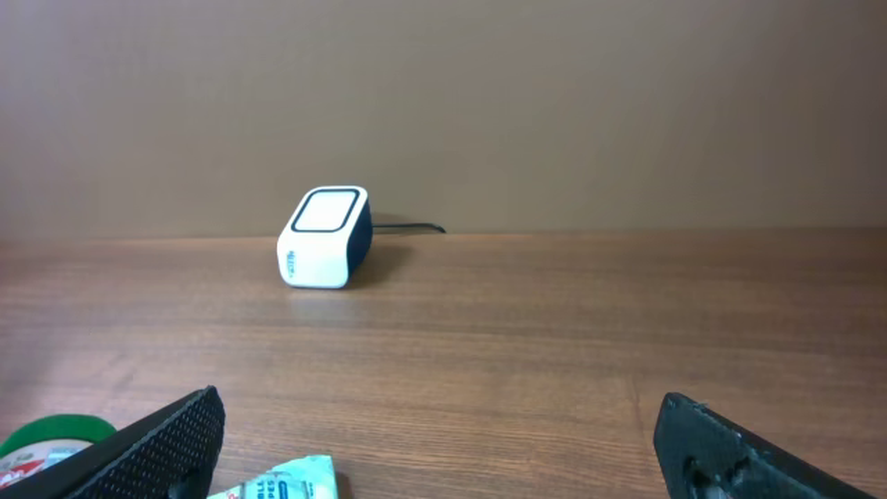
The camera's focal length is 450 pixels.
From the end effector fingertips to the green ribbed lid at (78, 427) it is 0.295 metres.
